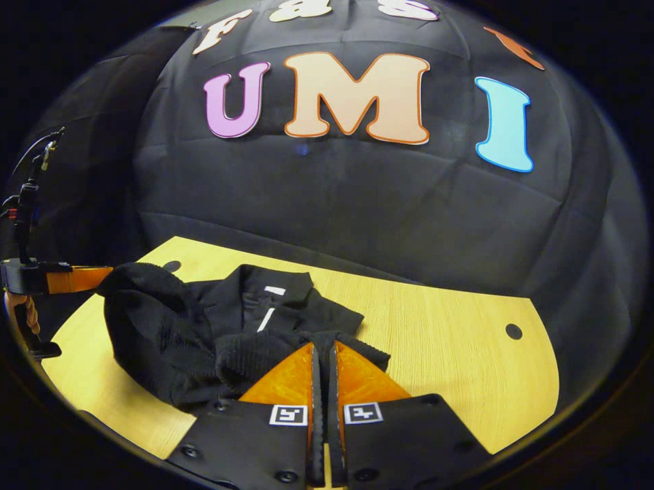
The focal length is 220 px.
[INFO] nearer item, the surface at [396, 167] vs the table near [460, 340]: the table near [460, 340]
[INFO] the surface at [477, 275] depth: 497 millimeters
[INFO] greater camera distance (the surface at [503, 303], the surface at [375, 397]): the surface at [503, 303]
